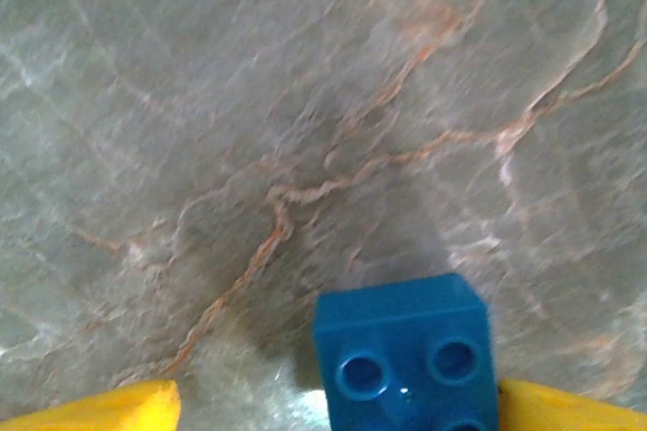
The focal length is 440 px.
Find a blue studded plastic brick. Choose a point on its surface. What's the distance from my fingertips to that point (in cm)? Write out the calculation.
Where the fingertips would meet: at (336, 400), depth ≈ 9.3 cm
Blue studded plastic brick: at (405, 346), depth ≈ 7.9 cm
Forward = object depth - fingertip depth = 7.9 - 9.3 = -1.4 cm
Right of the fingertips ≈ 1.2 cm
Down from the fingertips ≈ -1.5 cm
Straight-line distance = √(forward² + right² + down²) = √((-1.4)² + 1.2² + (-1.5)²) = 2.4 cm
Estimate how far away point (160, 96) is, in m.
0.09
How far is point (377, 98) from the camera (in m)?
0.09
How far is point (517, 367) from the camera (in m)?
0.10
